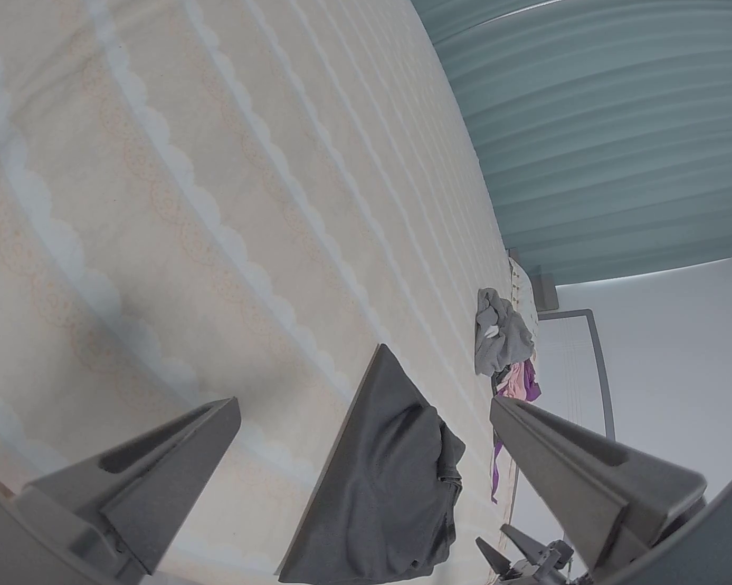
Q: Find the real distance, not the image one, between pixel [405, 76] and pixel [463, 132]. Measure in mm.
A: 613 mm.
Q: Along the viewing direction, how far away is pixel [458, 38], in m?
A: 0.979 m.
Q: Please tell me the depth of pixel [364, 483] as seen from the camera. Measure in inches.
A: 8.5 in.
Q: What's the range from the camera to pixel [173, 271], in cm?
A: 12.7 cm.
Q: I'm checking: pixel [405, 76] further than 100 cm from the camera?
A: No.
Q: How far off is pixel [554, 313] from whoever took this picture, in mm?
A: 1515 mm.
